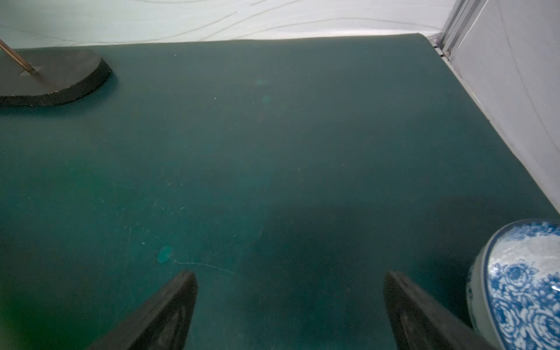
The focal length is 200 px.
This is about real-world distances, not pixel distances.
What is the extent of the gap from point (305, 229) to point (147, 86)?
1.110ft

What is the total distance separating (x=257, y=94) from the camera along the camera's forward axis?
12.12 inches

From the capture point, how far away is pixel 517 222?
130 millimetres

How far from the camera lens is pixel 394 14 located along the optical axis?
377 millimetres

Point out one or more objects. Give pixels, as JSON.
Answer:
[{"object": "blue-and-white bowl", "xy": [521, 282]}]

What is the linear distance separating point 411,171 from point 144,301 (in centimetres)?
29.1

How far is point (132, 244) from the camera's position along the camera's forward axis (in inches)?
7.56

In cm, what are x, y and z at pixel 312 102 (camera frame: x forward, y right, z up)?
(29.4, 3.9, 9.5)

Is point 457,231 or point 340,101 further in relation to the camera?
point 340,101

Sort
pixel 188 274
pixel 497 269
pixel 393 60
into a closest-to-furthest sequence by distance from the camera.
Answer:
pixel 188 274, pixel 497 269, pixel 393 60

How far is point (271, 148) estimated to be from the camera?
0.25 m

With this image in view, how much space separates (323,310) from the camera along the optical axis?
16.0cm

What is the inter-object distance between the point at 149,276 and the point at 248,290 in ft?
0.30

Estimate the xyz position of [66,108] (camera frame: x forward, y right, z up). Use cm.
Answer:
(30.3, -34.2, 8.9)

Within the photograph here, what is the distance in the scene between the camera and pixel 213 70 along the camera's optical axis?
0.35 meters

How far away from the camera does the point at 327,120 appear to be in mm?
274

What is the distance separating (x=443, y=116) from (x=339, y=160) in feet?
0.55

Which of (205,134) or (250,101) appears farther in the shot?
(250,101)
